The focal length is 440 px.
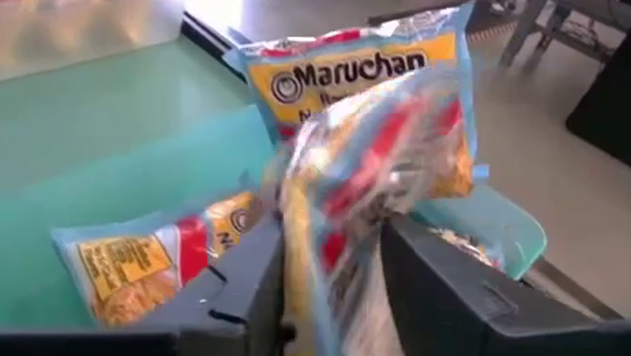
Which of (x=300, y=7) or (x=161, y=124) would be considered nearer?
(x=161, y=124)

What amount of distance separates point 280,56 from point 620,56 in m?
2.358

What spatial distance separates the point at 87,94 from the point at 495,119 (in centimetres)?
221.3

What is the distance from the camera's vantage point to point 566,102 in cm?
260.4

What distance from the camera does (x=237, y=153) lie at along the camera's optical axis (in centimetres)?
29.6

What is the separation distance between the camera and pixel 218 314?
6.2 cm

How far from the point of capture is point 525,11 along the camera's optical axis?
2.696m

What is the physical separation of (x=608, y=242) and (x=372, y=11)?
203.5cm

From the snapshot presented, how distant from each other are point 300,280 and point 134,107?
33.3 cm

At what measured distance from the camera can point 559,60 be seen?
307.8 centimetres

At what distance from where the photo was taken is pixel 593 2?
2.352 m

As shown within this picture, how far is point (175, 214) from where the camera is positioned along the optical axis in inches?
10.13

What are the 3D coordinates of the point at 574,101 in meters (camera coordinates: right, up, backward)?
(1.523, 0.450, -2.641)

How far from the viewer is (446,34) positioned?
0.220 m

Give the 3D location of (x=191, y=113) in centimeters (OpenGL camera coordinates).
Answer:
(-10.7, 5.5, -38.2)

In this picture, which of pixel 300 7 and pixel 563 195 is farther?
pixel 300 7

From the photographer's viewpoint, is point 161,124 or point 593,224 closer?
point 161,124

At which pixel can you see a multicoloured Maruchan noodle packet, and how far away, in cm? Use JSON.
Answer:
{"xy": [338, 190], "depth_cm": 10.4}
